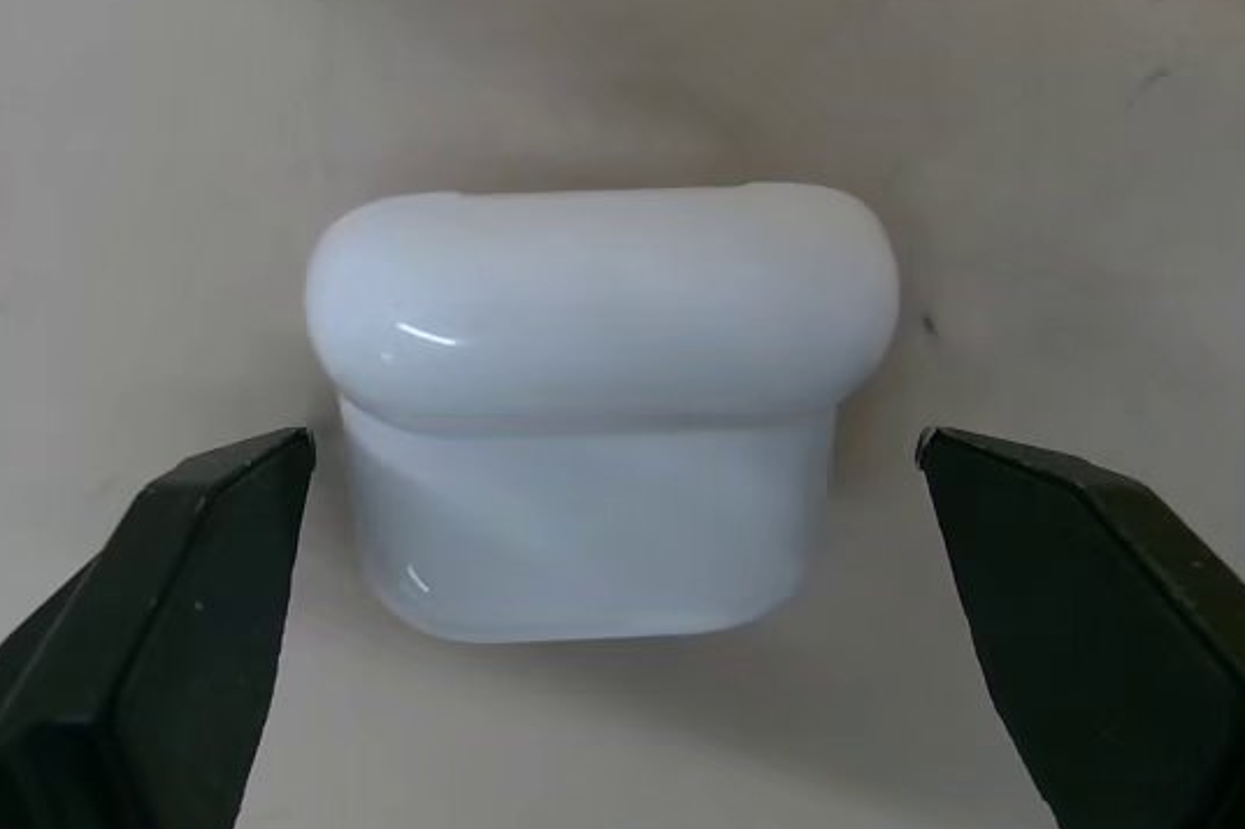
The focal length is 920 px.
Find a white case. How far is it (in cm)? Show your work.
Position in the image: (600, 414)
Edge pixels: (343, 422), (838, 407)
Span in the image = √((838 − 343)² + (422 − 407)²) = 495 px
True span ≈ 4.7 cm
Depth = focal length × true span / span in the image = 920 × 4.7 / 495 = 8.7 cm
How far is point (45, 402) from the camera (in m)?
0.098
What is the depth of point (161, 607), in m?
0.065
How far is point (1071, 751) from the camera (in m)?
0.075
